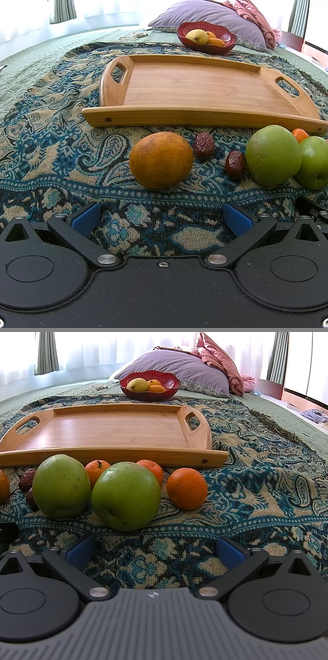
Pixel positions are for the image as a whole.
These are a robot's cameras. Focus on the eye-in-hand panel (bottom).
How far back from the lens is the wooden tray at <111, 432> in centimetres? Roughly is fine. 30
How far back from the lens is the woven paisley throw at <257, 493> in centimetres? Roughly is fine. 20
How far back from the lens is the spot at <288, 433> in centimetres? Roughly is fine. 43
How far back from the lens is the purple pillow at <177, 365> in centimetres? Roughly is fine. 85
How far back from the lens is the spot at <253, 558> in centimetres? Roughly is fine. 8
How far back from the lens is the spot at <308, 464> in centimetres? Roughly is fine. 29
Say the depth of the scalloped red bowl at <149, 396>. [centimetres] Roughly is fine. 54
